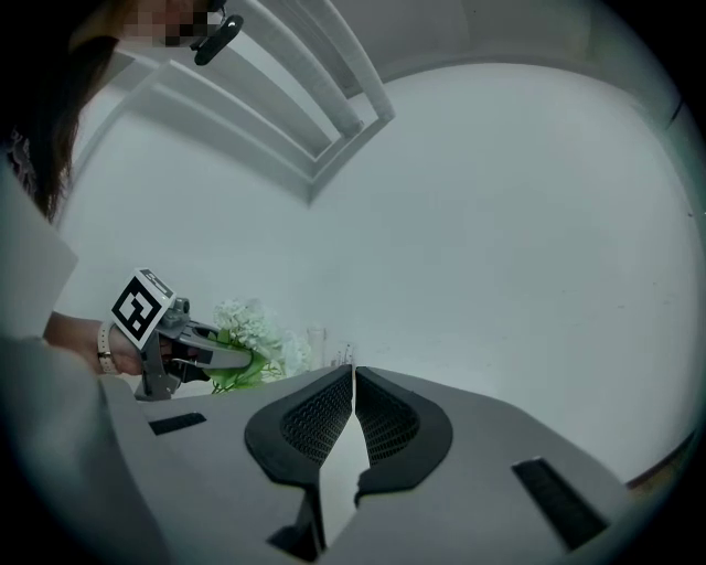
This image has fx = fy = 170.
**Depth of the spot at (x=311, y=151) from the viewer?**
88.9 cm

**How far into the scene is the spot at (x=331, y=208), counting from the camera?**
77.5 cm

**What's the distance to the spot at (x=458, y=189) from the camera position?**
48.9 cm

**nearer the camera? the spot at (x=291, y=284) or the spot at (x=395, y=292)**
the spot at (x=395, y=292)

**For the spot at (x=286, y=157) and the spot at (x=489, y=345), which is farther from the camera?**
the spot at (x=286, y=157)

